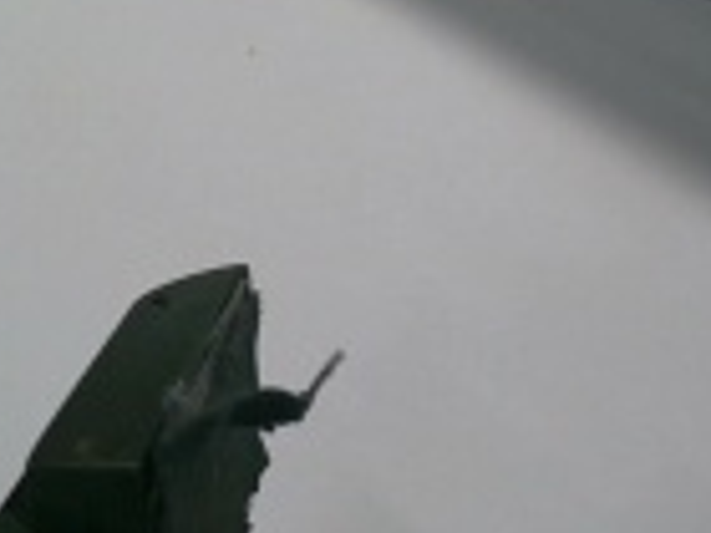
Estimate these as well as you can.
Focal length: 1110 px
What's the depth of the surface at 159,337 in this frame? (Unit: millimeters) 89 millimeters
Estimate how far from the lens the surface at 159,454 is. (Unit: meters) 0.074 meters
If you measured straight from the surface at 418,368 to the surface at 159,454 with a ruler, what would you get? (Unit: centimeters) 12.5 centimeters
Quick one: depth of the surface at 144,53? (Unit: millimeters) 260 millimeters
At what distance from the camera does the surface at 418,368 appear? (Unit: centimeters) 19.6 centimeters
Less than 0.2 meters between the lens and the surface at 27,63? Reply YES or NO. NO
